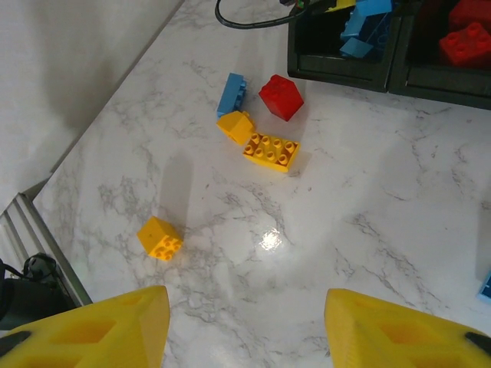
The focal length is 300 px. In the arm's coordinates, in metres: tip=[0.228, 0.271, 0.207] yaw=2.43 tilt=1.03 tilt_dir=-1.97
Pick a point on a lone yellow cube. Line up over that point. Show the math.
Lone yellow cube: pixel (159, 237)
Spot straight below the gripper: (357, 338)
Error right in the picture ~ -0.192 m
Error up in the picture ~ 0.105 m
Picture right, in the arm's axes = (cos(yaw), sin(yaw)) = (cos(2.43), sin(2.43)) = (-0.757, 0.653)
Picture up, in the arm's axes = (-sin(yaw), cos(yaw)) = (-0.653, -0.757)
Move = error right * picture right + error up * picture up = -0.192 * (-0.757, 0.653) + 0.105 * (-0.653, -0.757) = (0.077, -0.205) m
Target = tip + move = (0.228, 0.271) + (0.077, -0.205) = (0.305, 0.066) m
Distance to move = sqrt(0.077**2 + (-0.205)**2) = 0.219 m
Already lined up (within 0.02 m)? 0.219 >= 0.02, so no
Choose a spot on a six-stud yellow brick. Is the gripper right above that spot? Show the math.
Six-stud yellow brick: pixel (270, 150)
Spot straight below the gripper: (357, 338)
Error right in the picture ~ -0.057 m
Error up in the picture ~ 0.187 m
Picture right, in the arm's axes = (cos(yaw), sin(yaw)) = (cos(2.43), sin(2.43)) = (-0.757, 0.653)
Picture up, in the arm's axes = (-sin(yaw), cos(yaw)) = (-0.653, -0.757)
Move = error right * picture right + error up * picture up = -0.057 * (-0.757, 0.653) + 0.187 * (-0.653, -0.757) = (-0.079, -0.179) m
Target = tip + move = (0.228, 0.271) + (-0.079, -0.179) = (0.149, 0.092) m
Distance to move = sqrt((-0.079)**2 + (-0.179)**2) = 0.196 m
Lined up (within 0.02 m)? 0.196 >= 0.02, so no
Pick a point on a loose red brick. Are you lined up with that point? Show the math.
Loose red brick: pixel (281, 96)
Spot straight below the gripper: (357, 338)
Error right in the picture ~ -0.033 m
Error up in the picture ~ 0.242 m
Picture right, in the arm's axes = (cos(yaw), sin(yaw)) = (cos(2.43), sin(2.43)) = (-0.757, 0.653)
Picture up, in the arm's axes = (-sin(yaw), cos(yaw)) = (-0.653, -0.757)
Move = error right * picture right + error up * picture up = -0.033 * (-0.757, 0.653) + 0.242 * (-0.653, -0.757) = (-0.133, -0.205) m
Target = tip + move = (0.228, 0.271) + (-0.133, -0.205) = (0.095, 0.066) m
Distance to move = sqrt((-0.133)**2 + (-0.205)**2) = 0.244 m
Lined up (within 0.02 m)? 0.244 >= 0.02, so no
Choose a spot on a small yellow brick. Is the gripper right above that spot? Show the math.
Small yellow brick: pixel (235, 125)
Spot straight below the gripper: (357, 338)
Error right in the picture ~ -0.094 m
Error up in the picture ~ 0.229 m
Picture right, in the arm's axes = (cos(yaw), sin(yaw)) = (cos(2.43), sin(2.43)) = (-0.757, 0.653)
Picture up, in the arm's axes = (-sin(yaw), cos(yaw)) = (-0.653, -0.757)
Move = error right * picture right + error up * picture up = -0.094 * (-0.757, 0.653) + 0.229 * (-0.653, -0.757) = (-0.078, -0.235) m
Target = tip + move = (0.228, 0.271) + (-0.078, -0.235) = (0.150, 0.036) m
Distance to move = sqrt((-0.078)**2 + (-0.235)**2) = 0.248 m
Lined up (within 0.02 m)? 0.248 >= 0.02, so no
